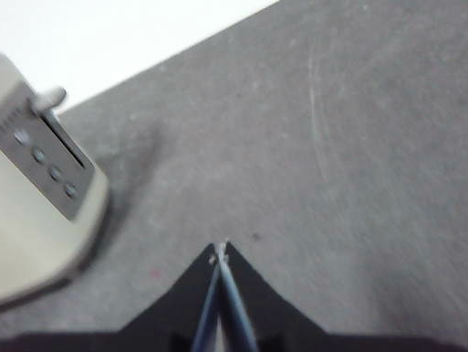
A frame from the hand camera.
fingertip plane to the toaster = 19.1 centimetres
the toaster L/R = left
